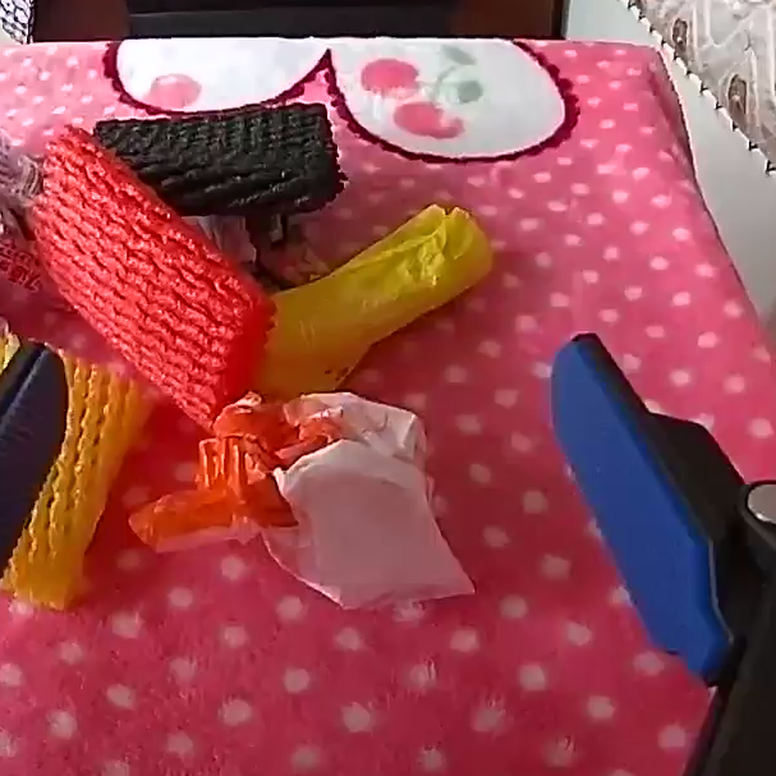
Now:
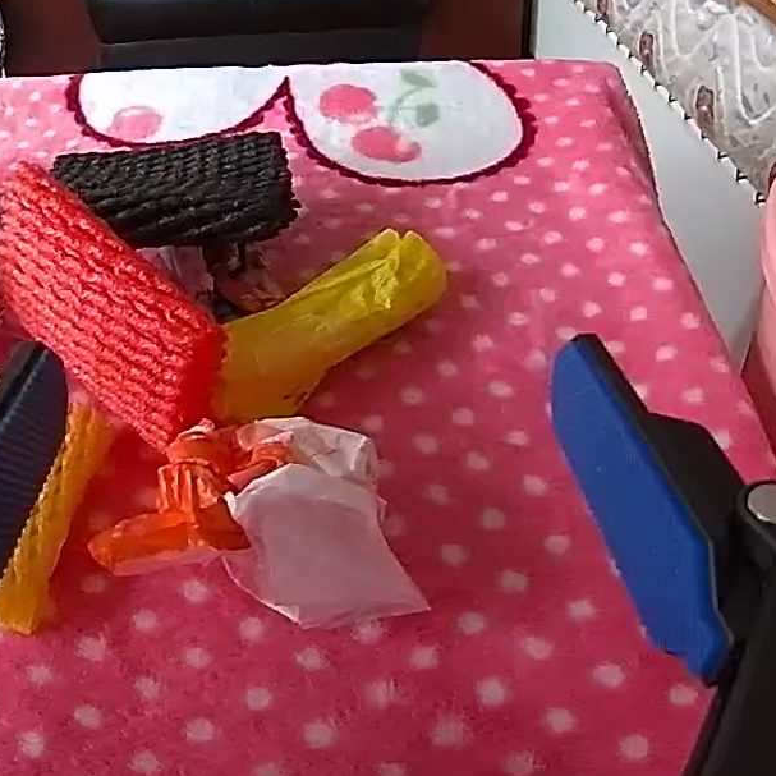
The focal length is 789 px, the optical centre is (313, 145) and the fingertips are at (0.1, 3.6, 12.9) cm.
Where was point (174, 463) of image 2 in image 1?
[220, 437]
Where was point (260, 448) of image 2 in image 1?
[308, 423]
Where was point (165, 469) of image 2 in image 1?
[208, 443]
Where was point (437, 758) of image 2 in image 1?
[477, 745]
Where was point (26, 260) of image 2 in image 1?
[67, 225]
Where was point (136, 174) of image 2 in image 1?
[179, 142]
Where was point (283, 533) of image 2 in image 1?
[330, 511]
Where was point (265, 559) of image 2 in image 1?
[310, 537]
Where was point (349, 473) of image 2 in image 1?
[399, 451]
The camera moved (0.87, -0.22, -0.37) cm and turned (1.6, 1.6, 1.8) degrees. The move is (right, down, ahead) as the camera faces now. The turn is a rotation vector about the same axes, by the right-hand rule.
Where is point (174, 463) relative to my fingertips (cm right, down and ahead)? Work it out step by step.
Same point in image 1: (220, 437)
Lens distortion: too large to triangulate
Depth ≈ 17.7 cm
Right of the camera ≈ -3.4 cm
Down from the camera ≈ 7.7 cm
From the fingertips = (right, down, depth) - fingertips = (-3.4, 7.7, 17.7) - (0.1, 3.6, 12.9) = (-3.5, 4.1, 4.8) cm
Between the fingers? no
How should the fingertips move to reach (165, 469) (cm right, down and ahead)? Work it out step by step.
Same point in image 1: (208, 443)
Lens distortion: too large to triangulate
Depth ≈ 19.6 cm
Right of the camera ≈ -4.0 cm
Down from the camera ≈ 8.7 cm
From the fingertips = (right, down, depth) - fingertips = (-4.0, 8.7, 19.6) - (0.1, 3.6, 12.9) = (-4.1, 5.1, 6.7) cm
Between the fingers? no
